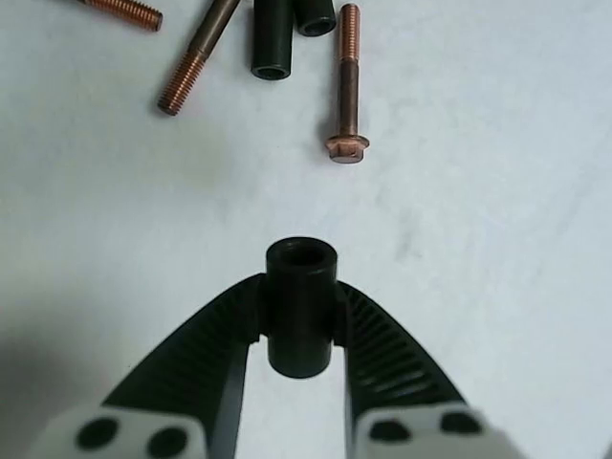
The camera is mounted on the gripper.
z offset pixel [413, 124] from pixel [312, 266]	10.0 centimetres
